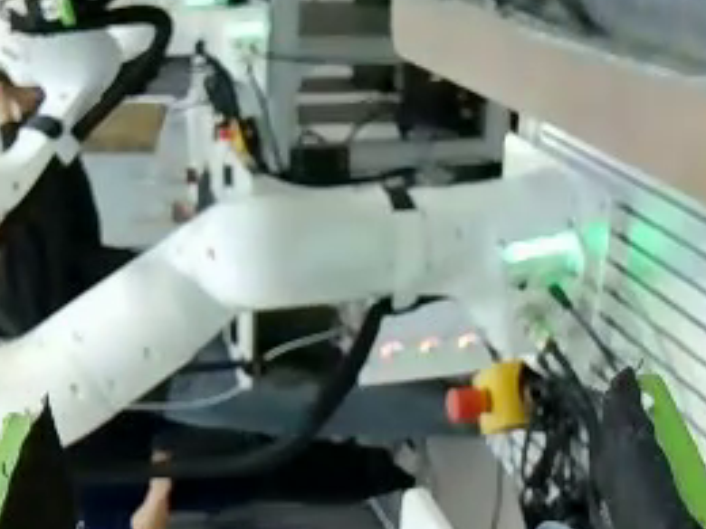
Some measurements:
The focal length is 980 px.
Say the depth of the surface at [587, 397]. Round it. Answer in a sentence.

The surface at [587, 397] has a depth from the camera of 0.99 metres.

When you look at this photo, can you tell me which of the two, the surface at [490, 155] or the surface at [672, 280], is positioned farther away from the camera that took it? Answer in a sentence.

Of the surface at [490, 155] and the surface at [672, 280], the camera is farther from the surface at [490, 155].

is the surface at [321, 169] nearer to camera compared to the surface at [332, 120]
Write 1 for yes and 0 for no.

1

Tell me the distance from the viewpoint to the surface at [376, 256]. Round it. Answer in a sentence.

From where the picture was taken, the surface at [376, 256] is about 0.95 metres away.

